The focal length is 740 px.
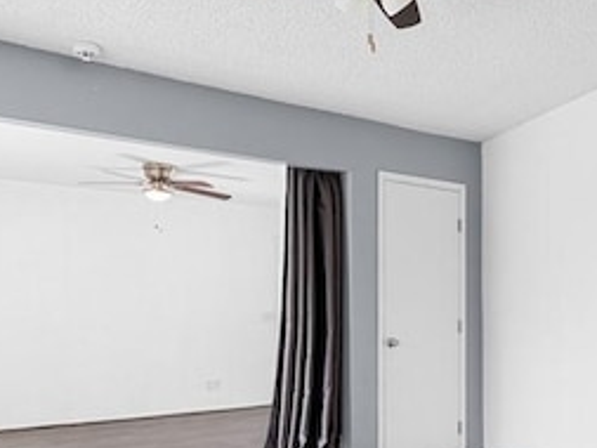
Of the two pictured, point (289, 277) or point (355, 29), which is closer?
point (355, 29)

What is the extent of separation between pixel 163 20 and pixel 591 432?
3.74 meters

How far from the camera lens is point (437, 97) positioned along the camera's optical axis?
5163 millimetres

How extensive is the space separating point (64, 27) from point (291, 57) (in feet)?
3.81

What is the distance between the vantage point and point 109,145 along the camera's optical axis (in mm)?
6534

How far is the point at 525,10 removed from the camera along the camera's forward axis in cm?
406

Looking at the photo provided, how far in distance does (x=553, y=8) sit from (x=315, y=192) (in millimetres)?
2146

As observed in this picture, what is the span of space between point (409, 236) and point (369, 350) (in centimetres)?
93

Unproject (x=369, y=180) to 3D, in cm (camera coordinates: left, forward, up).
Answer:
(-54, 553, 31)

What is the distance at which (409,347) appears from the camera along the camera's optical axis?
219 inches

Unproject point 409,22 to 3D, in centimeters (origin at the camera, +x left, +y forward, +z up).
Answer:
(-47, 316, 82)

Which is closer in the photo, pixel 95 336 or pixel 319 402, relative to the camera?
pixel 319 402

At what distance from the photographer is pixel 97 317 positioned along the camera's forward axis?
351 inches

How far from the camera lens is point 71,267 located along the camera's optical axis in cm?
880

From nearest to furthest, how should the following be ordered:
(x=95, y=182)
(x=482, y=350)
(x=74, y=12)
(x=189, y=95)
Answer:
1. (x=74, y=12)
2. (x=189, y=95)
3. (x=482, y=350)
4. (x=95, y=182)

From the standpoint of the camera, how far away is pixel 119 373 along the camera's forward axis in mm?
8926

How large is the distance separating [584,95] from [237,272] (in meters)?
5.69

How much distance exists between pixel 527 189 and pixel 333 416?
228 centimetres

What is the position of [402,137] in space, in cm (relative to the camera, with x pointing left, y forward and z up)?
(-81, 573, 65)

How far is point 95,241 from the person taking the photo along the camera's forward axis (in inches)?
353

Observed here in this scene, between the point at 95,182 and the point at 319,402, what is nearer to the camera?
the point at 319,402

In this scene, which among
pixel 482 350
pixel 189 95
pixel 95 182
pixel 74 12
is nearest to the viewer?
pixel 74 12

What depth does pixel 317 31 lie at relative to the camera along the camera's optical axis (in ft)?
13.9
